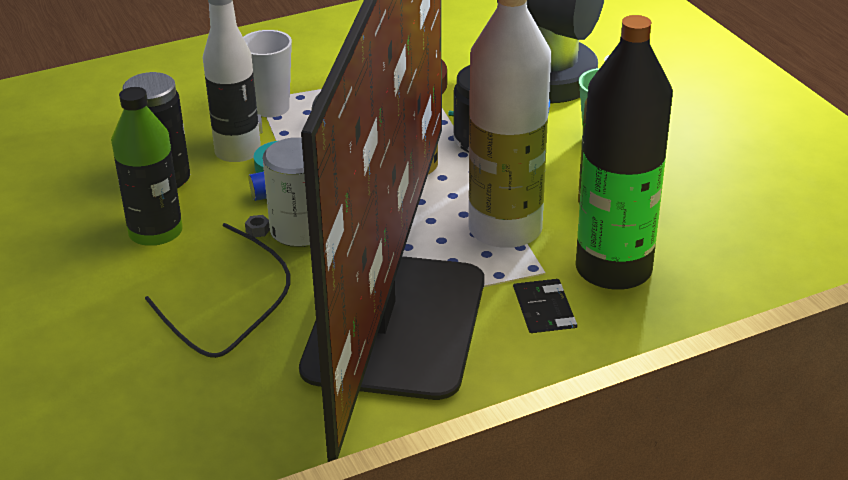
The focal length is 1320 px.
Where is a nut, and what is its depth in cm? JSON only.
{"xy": [257, 226], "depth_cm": 156.3}
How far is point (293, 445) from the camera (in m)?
1.296
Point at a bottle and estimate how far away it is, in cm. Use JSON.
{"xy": [145, 172], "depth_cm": 149.7}
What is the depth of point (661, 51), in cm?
191.6
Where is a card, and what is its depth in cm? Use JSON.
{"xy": [544, 306], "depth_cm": 145.9}
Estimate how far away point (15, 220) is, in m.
1.602
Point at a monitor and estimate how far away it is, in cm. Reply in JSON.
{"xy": [371, 219], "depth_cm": 121.8}
